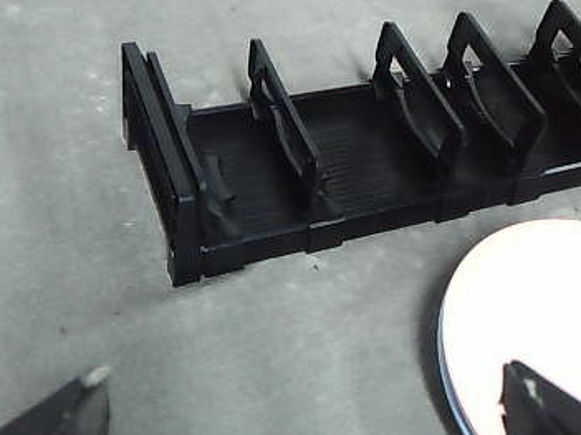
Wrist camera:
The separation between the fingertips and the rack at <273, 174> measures 14.1 inches.
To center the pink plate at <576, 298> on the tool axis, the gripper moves 6.4 inches to the right and 5.6 inches down.
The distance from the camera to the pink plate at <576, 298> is 18.0 inches.
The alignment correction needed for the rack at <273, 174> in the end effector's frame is 0.9 inches to the left and 3.0 inches down.
